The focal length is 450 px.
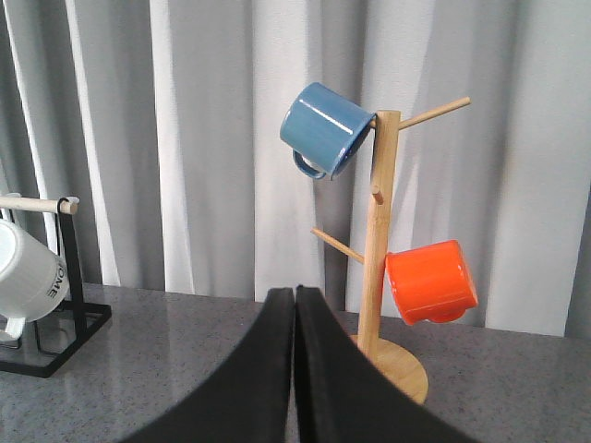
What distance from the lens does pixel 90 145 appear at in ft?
2.02

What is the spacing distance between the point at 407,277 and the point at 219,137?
1.067 ft

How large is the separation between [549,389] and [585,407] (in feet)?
0.12

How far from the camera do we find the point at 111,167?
634 millimetres

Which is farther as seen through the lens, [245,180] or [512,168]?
[245,180]

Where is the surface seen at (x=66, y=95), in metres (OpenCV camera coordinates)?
(-0.312, -0.159, 0.632)

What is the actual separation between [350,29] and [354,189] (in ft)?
0.64

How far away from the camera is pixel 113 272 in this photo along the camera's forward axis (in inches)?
26.98

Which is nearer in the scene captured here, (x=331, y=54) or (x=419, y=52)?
(x=419, y=52)

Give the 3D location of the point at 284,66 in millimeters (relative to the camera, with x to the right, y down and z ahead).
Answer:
(-9, -176, 556)

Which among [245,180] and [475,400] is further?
[245,180]

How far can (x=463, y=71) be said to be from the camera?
0.51 meters

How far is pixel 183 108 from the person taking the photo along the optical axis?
0.58 meters

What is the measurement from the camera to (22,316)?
0.48 m

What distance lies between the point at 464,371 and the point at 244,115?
0.41m

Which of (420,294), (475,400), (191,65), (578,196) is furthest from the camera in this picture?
(191,65)

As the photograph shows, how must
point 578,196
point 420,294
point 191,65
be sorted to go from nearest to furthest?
point 420,294 < point 578,196 < point 191,65

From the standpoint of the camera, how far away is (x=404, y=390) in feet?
1.53

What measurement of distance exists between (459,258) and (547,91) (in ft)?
0.72

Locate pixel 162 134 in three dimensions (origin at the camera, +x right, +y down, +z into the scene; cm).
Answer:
(-17.0, -10.0, 59.5)

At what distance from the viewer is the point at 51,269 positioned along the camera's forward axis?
0.48 metres

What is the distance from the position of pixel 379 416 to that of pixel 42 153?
68.6cm

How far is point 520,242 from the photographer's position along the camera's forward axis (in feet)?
1.81
